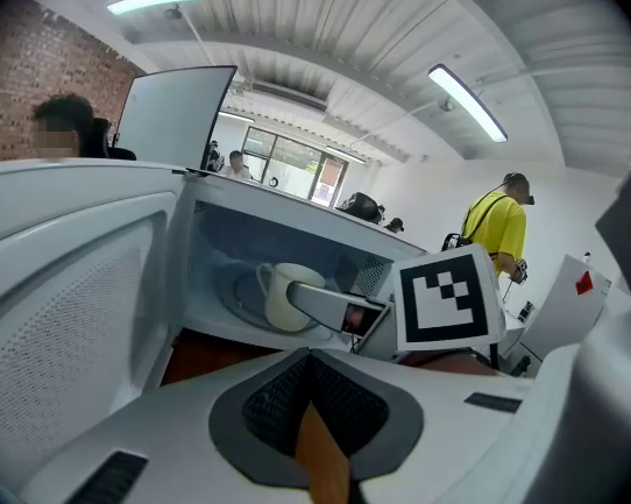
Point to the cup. (276, 312)
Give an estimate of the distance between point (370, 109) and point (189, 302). 4.05 m
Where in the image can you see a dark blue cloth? dark blue cloth not visible
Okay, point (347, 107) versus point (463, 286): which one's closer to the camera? point (463, 286)
